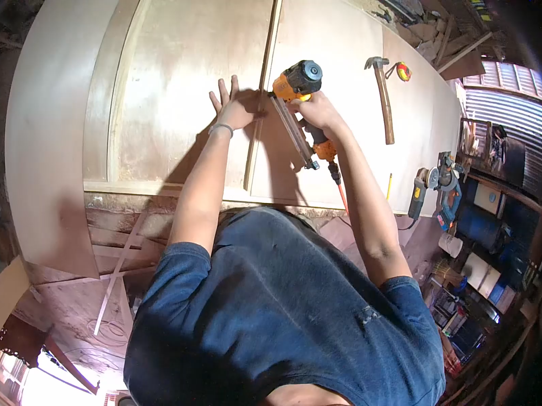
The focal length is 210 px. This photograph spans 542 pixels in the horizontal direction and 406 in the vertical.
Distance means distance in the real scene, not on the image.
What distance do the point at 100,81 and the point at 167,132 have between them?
29.2 centimetres

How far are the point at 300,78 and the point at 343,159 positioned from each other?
0.16 metres

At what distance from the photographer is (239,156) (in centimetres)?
58.4

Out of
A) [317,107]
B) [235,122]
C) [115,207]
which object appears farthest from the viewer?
[115,207]

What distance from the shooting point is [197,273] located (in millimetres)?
253

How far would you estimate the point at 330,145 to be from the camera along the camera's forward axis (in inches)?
16.08

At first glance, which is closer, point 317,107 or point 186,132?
point 317,107

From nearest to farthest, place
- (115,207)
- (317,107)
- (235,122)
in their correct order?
(317,107), (235,122), (115,207)

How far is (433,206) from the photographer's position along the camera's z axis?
0.94m

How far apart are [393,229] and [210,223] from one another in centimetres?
32.5

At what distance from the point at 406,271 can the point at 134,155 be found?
2.256ft

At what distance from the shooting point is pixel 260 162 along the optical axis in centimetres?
57.4

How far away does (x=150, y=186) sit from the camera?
1.626ft

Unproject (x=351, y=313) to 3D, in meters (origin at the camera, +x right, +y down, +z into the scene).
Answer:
(0.106, 0.138, 0.222)

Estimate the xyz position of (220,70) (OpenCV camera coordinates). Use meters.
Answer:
(-0.129, -0.368, 0.478)

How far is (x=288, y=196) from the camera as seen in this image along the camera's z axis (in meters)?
0.63

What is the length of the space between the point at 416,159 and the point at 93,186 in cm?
124.7

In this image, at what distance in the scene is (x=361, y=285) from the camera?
30.5 centimetres

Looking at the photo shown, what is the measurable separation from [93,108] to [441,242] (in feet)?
11.89

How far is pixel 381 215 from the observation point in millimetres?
322

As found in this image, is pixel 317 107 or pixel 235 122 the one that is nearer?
pixel 317 107

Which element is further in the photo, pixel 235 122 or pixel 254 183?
pixel 254 183

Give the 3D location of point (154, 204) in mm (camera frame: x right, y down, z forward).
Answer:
(-377, 3, 601)
